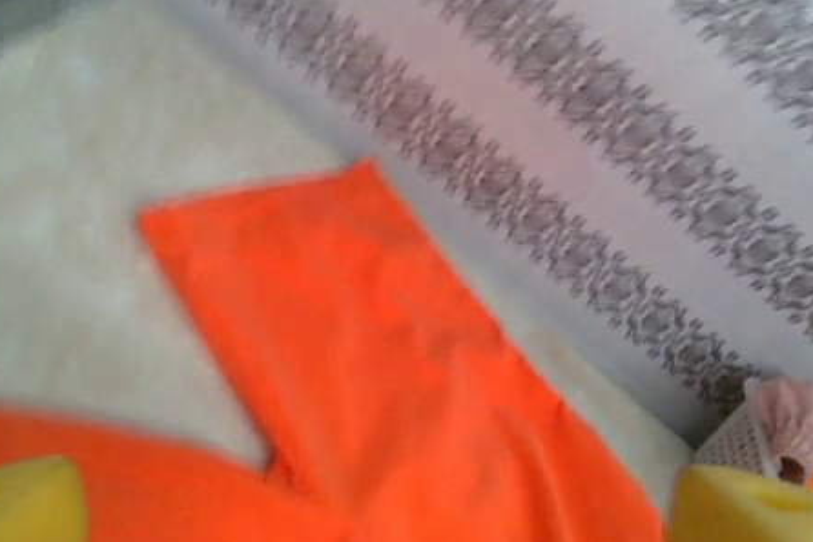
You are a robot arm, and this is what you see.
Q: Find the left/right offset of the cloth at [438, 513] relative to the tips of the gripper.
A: Right: 4.2cm
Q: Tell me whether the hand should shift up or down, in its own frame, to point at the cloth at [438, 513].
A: Down
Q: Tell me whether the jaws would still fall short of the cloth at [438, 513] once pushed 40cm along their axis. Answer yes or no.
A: No
